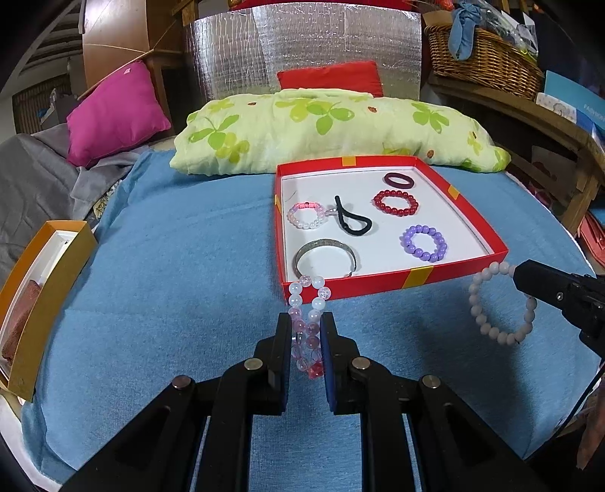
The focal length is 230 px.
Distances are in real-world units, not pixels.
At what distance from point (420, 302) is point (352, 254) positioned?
8.7 cm

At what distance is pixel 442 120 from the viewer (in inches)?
14.43

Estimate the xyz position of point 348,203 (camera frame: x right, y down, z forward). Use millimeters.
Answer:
(64, -79, 313)

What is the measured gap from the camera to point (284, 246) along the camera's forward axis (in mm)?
259

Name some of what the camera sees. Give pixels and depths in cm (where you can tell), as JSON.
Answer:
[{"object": "dark ring", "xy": [398, 180]}, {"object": "pink-white bracelet", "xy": [306, 216]}, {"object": "wicker basket", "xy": [488, 57]}, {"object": "green-leaf pillow", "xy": [333, 129], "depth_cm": 37.4}, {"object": "red tray", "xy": [420, 275], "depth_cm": 19.7}, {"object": "black hair tie", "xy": [352, 221]}]

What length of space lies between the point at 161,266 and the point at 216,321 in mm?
129

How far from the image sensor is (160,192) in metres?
0.437

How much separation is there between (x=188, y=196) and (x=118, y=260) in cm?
18.2

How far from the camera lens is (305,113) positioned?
0.366 m

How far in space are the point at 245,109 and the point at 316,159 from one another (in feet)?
0.639

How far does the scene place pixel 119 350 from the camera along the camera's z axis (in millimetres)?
181

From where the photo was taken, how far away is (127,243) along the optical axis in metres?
0.314

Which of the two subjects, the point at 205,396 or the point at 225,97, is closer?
the point at 205,396

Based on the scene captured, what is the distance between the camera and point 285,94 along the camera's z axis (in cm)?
64.0

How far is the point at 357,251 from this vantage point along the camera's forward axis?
248 millimetres

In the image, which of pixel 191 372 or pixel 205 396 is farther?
pixel 191 372

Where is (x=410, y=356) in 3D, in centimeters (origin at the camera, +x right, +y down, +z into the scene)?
(8.9, 7.9, 16.4)

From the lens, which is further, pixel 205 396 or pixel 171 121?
pixel 171 121
